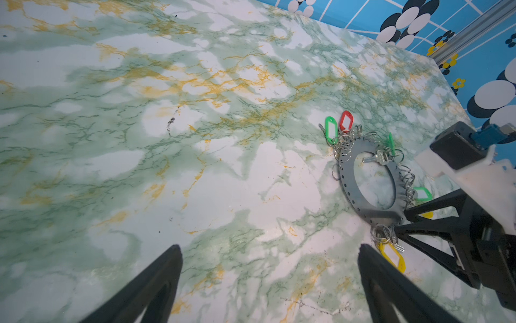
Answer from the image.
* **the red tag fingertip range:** 0.274 metres
